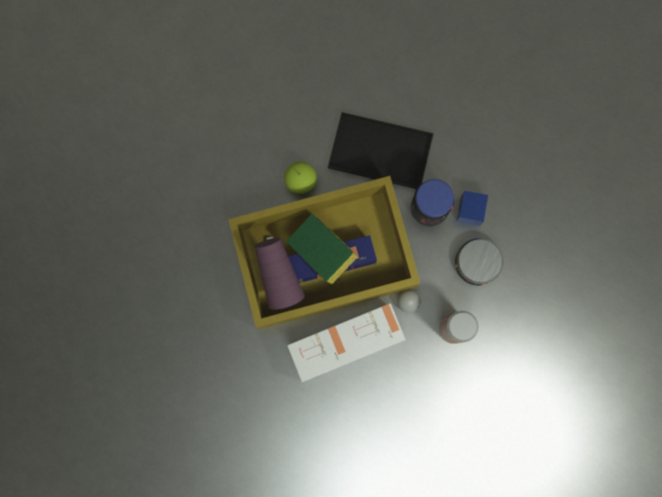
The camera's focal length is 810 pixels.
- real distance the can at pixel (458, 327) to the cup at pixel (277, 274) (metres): 0.32
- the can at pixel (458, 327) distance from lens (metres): 1.35
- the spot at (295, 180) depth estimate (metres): 1.48
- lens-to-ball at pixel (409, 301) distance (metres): 1.45
